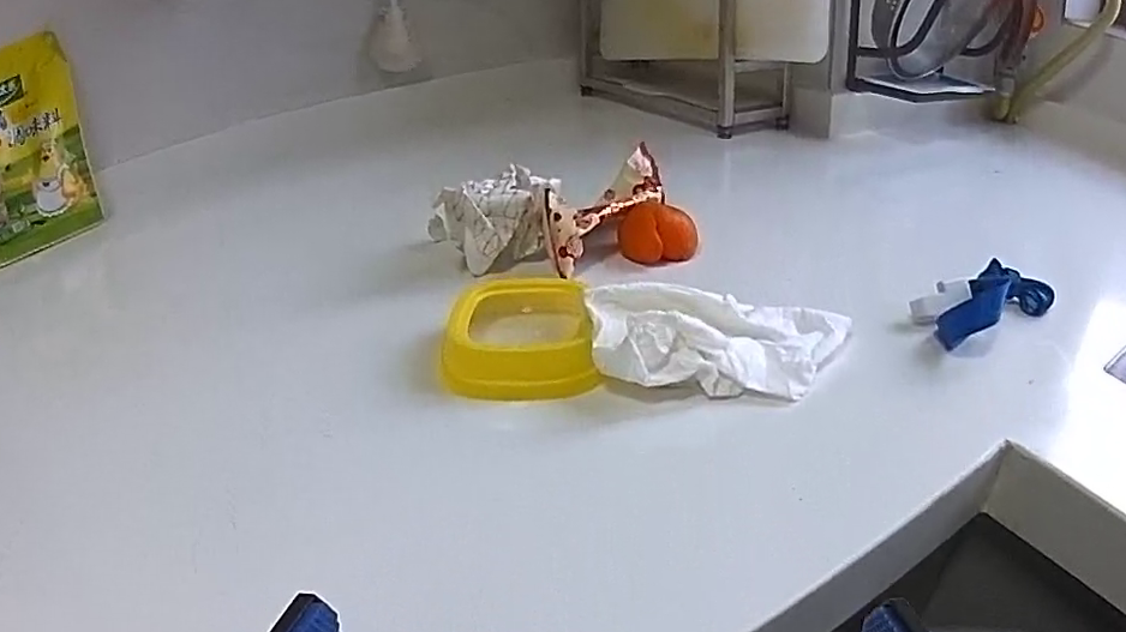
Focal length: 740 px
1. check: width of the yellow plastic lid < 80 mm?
Yes
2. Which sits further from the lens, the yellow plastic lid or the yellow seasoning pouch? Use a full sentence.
Of the pair the yellow seasoning pouch and the yellow plastic lid, the one farther out is the yellow seasoning pouch.
